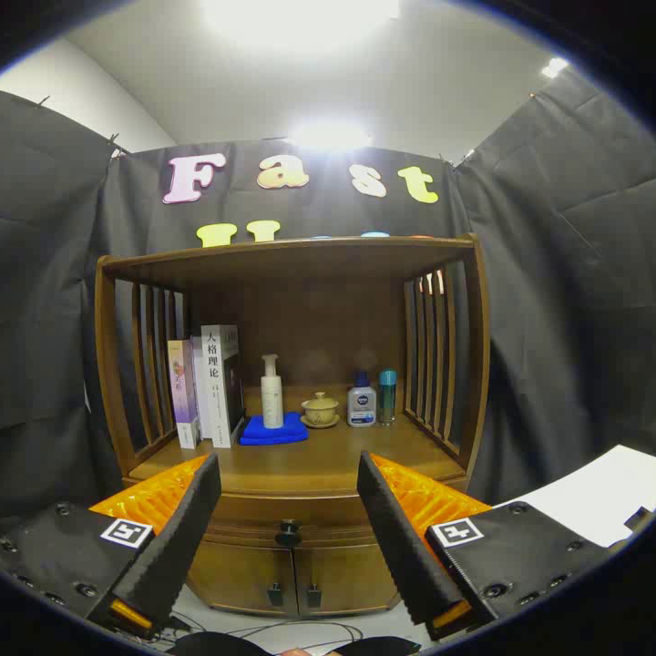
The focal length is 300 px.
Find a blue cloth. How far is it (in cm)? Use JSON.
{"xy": [257, 435], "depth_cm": 56.4}
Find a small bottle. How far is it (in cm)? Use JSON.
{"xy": [363, 397], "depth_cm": 62.6}
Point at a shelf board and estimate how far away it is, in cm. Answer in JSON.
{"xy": [383, 258], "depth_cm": 45.2}
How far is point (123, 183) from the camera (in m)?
1.170
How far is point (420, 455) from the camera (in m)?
0.462
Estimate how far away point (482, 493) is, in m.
0.918
